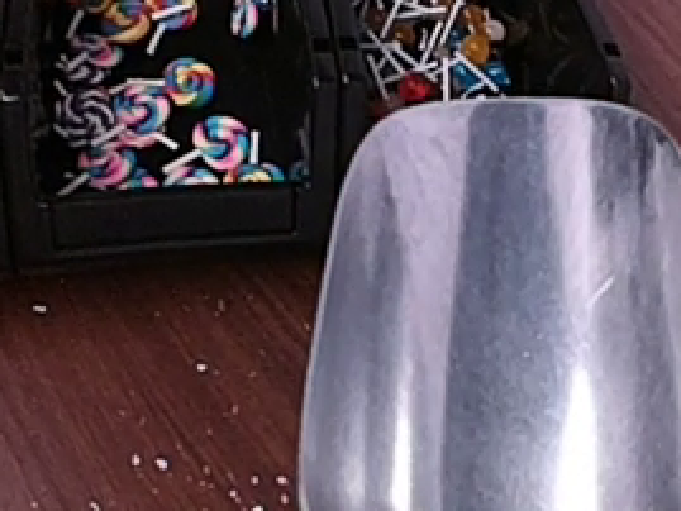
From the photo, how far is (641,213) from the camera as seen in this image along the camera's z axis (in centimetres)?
13.0

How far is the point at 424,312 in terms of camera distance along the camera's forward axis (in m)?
0.128

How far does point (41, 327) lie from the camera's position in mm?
335

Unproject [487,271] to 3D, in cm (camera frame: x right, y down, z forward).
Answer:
(2.3, 0.3, 13.2)

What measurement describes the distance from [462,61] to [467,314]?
0.973ft

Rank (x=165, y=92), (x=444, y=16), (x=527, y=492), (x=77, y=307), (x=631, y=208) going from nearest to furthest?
(x=527, y=492), (x=631, y=208), (x=77, y=307), (x=165, y=92), (x=444, y=16)

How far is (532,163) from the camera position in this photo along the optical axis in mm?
140

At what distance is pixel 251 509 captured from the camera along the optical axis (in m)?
0.306

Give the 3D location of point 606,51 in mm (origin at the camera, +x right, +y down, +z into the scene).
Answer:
(110, -86, 342)

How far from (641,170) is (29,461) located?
0.258 meters

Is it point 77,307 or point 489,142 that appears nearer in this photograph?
point 489,142

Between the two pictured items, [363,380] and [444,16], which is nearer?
[363,380]

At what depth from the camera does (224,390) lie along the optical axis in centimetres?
32.9

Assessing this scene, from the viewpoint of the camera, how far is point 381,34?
0.404 meters

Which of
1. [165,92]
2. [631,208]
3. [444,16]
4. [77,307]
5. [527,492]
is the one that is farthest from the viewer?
[444,16]

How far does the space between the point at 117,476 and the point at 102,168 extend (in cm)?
12.5

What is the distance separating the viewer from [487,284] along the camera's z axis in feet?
0.429

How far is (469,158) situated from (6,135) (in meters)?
0.202

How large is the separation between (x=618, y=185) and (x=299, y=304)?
0.750ft

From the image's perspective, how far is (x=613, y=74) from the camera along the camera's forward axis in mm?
332

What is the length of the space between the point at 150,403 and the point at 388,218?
0.215 m

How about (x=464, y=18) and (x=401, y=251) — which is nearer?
(x=401, y=251)

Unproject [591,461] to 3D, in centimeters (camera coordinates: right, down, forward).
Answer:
(3.4, 2.8, 11.1)
